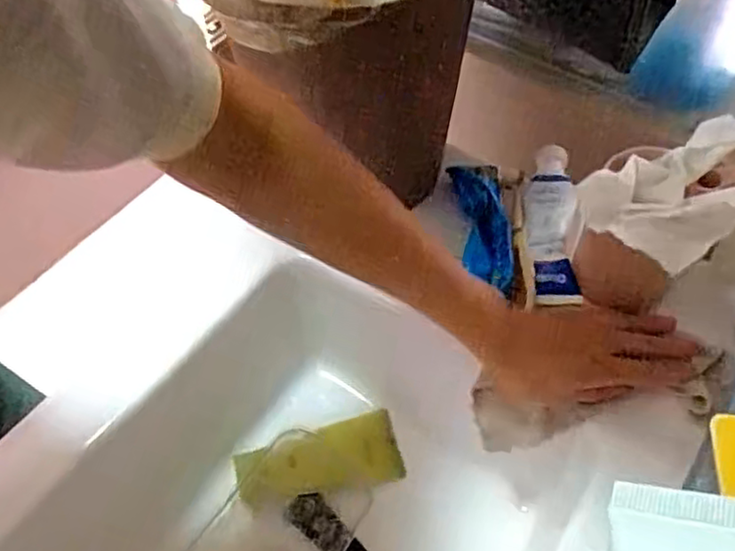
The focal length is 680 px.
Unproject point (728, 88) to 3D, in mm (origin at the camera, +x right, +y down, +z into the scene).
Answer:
(344, -178, 648)

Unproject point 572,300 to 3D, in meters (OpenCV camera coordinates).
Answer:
(0.168, 0.021, 0.555)

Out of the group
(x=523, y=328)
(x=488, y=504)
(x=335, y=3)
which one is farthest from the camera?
(x=488, y=504)

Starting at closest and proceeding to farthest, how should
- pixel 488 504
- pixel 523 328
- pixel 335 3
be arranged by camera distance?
pixel 335 3 < pixel 523 328 < pixel 488 504

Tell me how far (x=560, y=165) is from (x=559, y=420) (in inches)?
9.59

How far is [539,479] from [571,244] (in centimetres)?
21.1

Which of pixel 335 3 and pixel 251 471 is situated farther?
pixel 251 471

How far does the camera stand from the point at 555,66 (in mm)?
747

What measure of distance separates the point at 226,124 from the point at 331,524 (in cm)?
39.2

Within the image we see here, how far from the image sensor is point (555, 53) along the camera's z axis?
2.414 ft

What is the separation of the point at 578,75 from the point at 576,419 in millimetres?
406

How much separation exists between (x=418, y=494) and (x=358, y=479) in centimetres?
5.7

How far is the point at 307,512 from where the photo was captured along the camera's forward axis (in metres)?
0.614

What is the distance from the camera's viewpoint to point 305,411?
0.660 m

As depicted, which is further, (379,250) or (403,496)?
(403,496)

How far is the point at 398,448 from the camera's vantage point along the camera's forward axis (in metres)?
0.646

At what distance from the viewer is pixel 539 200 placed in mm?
615

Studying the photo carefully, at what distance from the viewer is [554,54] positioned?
737 mm

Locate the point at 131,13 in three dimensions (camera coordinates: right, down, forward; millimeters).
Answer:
(-96, -106, 276)

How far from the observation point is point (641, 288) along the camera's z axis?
1.769ft

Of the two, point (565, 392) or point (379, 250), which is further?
point (565, 392)

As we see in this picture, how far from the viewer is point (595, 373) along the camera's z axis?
0.486m

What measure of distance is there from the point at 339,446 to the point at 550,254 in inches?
10.51
